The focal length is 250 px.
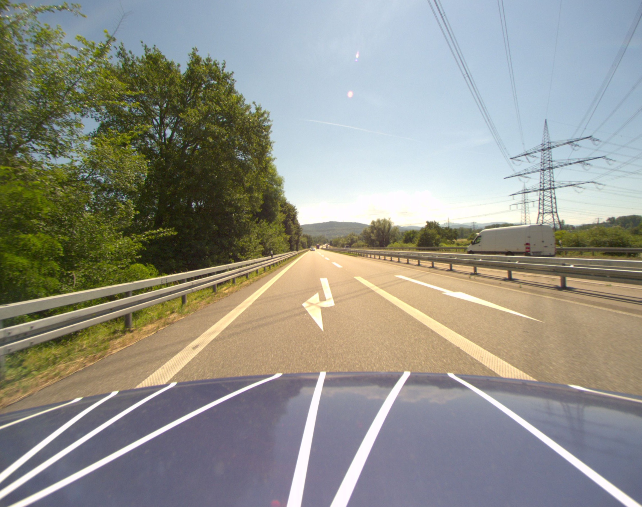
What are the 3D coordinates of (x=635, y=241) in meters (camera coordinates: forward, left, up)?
(32.05, -40.88, 1.60)

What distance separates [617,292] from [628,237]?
40.5m

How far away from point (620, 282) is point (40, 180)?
12.9 metres

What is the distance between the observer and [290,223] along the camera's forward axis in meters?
60.0

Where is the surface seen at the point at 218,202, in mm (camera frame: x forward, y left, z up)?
(15901, 6617, 3252)

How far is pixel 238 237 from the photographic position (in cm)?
2151

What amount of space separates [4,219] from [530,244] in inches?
872

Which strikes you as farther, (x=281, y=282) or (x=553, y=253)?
(x=553, y=253)

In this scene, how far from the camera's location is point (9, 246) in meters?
4.20

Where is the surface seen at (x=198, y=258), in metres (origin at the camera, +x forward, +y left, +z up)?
(14.97, 7.39, -0.32)

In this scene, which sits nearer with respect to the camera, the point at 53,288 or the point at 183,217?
the point at 53,288

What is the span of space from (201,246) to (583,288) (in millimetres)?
16659

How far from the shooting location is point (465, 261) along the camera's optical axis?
12.6 m

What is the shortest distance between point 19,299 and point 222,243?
12901 millimetres

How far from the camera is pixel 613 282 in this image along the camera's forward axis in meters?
6.02

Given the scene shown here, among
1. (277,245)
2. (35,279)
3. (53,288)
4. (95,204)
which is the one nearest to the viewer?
(35,279)

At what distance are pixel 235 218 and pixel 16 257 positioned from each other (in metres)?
13.9

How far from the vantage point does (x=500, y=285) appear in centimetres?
904

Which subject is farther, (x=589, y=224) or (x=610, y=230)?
(x=610, y=230)

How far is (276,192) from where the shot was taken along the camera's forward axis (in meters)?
34.8

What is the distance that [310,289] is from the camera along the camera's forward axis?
9565 millimetres

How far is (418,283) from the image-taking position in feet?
33.1

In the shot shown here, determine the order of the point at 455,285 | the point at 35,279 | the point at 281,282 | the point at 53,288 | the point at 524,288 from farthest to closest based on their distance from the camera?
the point at 281,282 > the point at 455,285 > the point at 524,288 > the point at 53,288 > the point at 35,279
